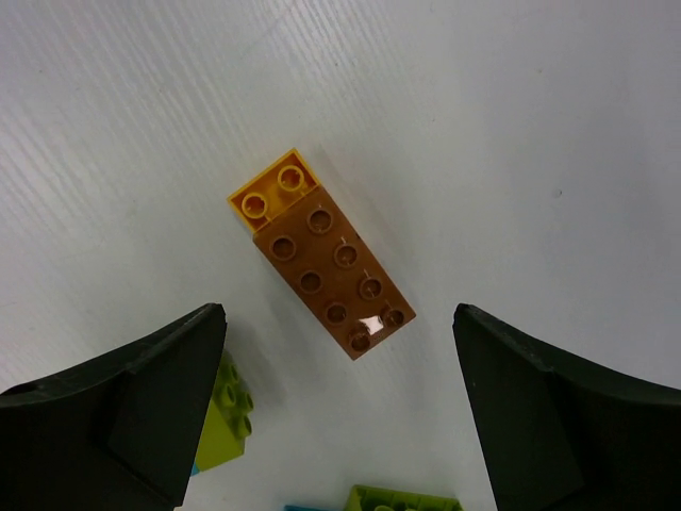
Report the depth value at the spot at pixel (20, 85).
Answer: 0.147 meters
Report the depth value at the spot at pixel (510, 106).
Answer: 0.173 meters
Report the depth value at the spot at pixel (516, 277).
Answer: 0.196 meters
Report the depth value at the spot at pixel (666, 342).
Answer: 0.219 meters
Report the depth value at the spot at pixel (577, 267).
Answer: 0.199 meters
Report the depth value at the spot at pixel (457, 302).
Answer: 0.195 meters
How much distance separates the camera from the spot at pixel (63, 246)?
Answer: 0.165 meters
